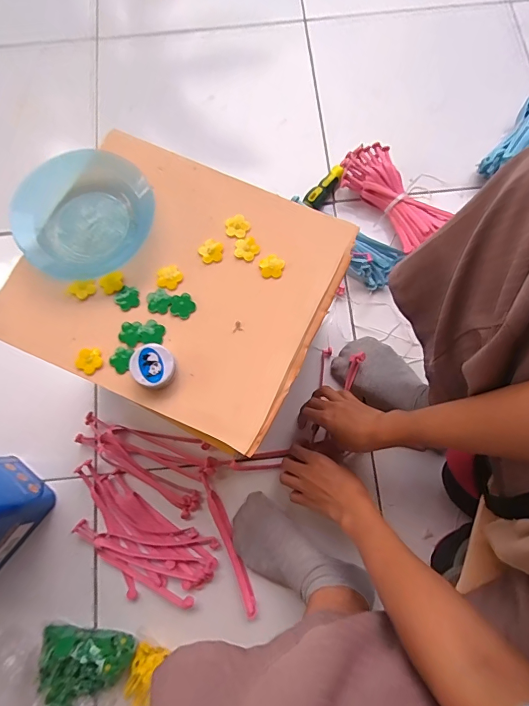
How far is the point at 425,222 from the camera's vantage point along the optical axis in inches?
24.05

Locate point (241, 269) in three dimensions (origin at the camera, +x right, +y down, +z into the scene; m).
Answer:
(-0.022, -0.080, 0.384)

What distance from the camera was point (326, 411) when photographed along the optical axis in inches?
20.16

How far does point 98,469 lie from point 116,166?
40.5 centimetres

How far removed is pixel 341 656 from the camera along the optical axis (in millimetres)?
272

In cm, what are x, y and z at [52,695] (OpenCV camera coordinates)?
(-25.1, 40.5, 47.8)

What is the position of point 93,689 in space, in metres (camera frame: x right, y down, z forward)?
(-0.205, 0.404, 0.485)

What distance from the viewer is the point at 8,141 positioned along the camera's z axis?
0.844m

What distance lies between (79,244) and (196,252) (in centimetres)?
11.1

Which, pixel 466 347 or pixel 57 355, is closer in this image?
pixel 57 355

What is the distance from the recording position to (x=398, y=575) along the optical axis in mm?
339

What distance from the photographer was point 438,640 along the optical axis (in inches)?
10.94

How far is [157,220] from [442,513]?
518 mm

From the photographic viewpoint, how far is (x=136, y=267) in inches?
15.01

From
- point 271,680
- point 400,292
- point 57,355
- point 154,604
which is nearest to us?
point 271,680

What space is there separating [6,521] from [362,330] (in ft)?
1.729

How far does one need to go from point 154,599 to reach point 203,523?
0.112m

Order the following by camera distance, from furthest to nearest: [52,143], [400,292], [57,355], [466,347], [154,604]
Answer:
[52,143]
[154,604]
[400,292]
[466,347]
[57,355]

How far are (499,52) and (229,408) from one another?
97.0cm

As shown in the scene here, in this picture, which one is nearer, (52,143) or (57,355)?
(57,355)

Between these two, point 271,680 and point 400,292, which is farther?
point 400,292

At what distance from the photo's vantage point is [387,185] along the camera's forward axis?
624mm

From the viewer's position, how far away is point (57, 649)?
1.598 ft
